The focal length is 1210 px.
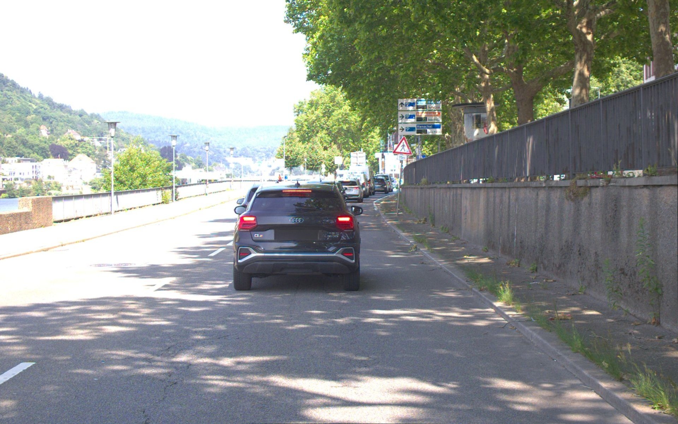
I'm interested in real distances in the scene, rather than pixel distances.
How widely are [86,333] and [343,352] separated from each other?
9.18 ft

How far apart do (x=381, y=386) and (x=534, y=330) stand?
3.40m

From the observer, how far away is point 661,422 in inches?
293

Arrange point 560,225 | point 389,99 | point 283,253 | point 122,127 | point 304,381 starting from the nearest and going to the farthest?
point 304,381
point 283,253
point 560,225
point 122,127
point 389,99

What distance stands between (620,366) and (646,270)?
393 cm

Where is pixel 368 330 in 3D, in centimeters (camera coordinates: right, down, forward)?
(33, 127, 1257)

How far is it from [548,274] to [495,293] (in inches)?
112

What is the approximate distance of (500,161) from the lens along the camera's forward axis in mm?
25996

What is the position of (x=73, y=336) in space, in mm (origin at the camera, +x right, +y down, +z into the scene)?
(-2588, 1257, 11912)

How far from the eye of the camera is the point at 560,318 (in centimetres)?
1279

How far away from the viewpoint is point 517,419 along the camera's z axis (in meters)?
8.07

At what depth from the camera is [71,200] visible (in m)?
45.6

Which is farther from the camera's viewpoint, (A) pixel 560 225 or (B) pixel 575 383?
(A) pixel 560 225

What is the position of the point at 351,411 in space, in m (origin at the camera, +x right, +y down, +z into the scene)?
(0.10, 1.38, 8.22)

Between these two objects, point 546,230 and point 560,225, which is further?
point 546,230

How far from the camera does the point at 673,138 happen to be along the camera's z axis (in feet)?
40.5

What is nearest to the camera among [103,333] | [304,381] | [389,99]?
[304,381]

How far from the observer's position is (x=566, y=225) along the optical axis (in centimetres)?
1737

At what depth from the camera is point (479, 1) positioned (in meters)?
35.3

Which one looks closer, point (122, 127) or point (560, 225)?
point (560, 225)

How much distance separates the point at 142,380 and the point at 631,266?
622 cm

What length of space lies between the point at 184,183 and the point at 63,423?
7135cm

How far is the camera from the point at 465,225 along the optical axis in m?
31.6
